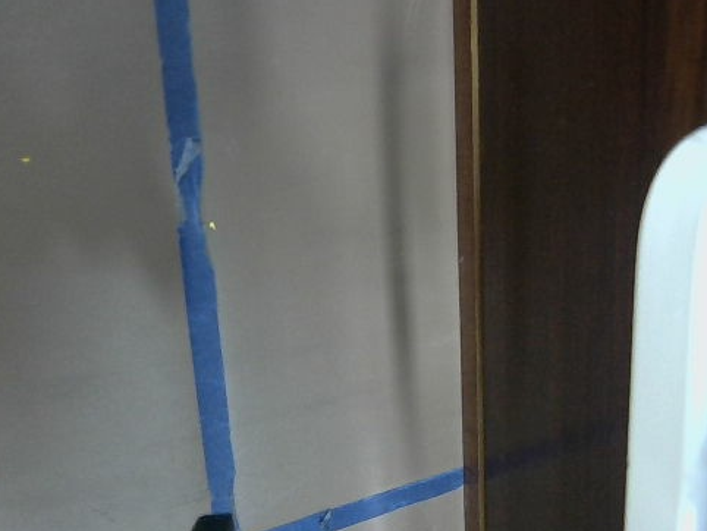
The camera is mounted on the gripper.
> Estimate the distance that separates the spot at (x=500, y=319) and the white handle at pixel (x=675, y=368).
5.0 inches
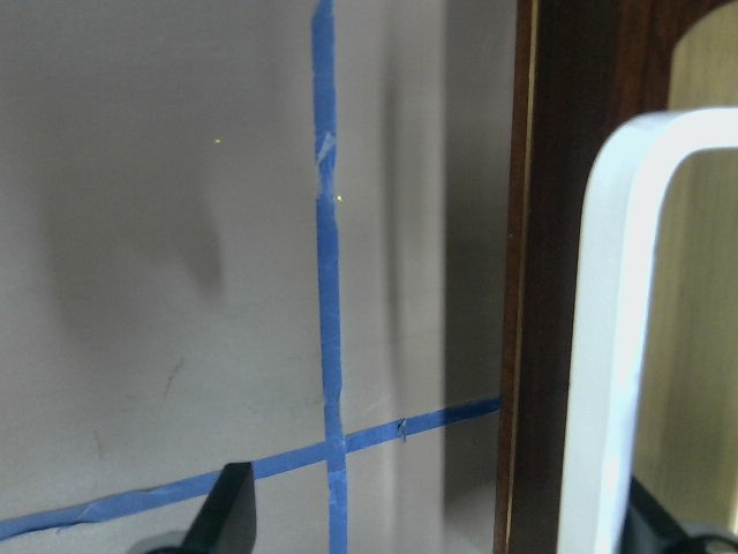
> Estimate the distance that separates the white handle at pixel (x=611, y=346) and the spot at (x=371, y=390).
5.9 inches
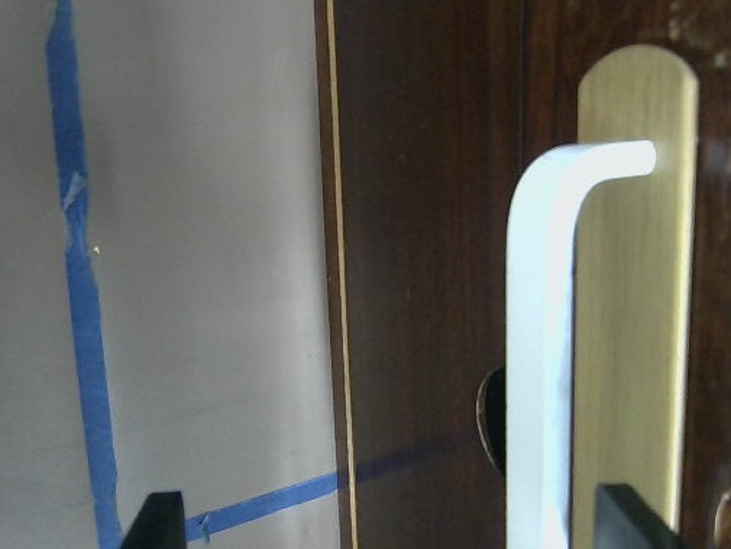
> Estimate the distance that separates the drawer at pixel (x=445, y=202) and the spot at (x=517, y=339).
3.2 inches
